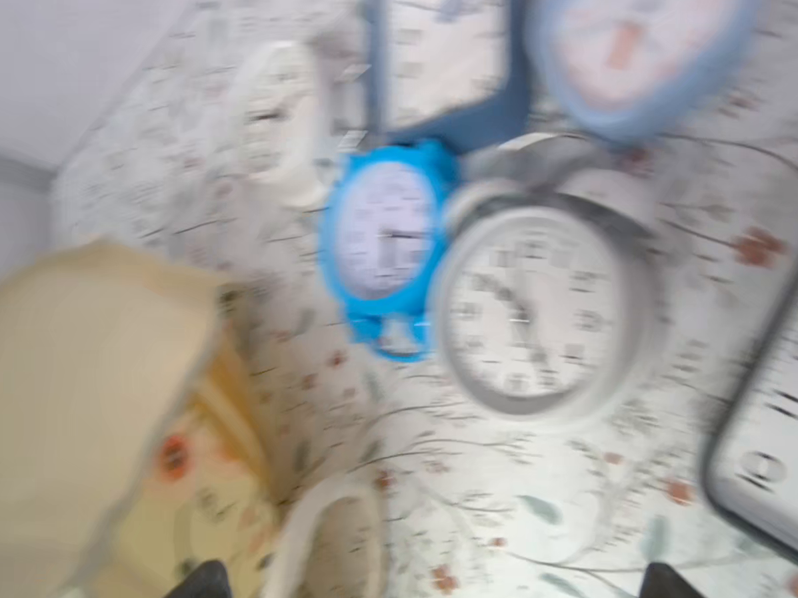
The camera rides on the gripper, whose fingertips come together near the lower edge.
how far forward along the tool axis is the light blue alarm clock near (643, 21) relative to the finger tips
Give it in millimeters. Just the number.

205

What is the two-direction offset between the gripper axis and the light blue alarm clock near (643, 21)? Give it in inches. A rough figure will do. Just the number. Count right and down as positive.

[4, -5]

